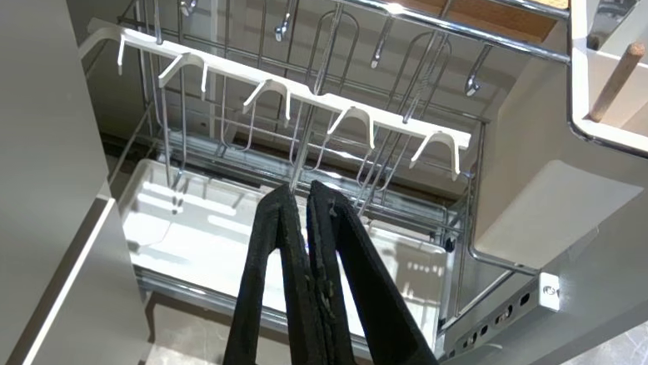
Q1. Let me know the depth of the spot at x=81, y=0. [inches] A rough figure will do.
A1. Roughly 16 in.

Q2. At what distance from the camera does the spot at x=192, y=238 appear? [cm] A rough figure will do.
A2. About 68 cm from the camera.

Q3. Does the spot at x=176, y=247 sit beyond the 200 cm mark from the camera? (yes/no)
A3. No.

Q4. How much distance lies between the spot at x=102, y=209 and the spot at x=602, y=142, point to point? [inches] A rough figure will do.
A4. The distance is about 13 in.

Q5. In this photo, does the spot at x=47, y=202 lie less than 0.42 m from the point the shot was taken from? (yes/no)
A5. Yes.

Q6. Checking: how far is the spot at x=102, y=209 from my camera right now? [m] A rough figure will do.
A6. 0.41 m from the camera.

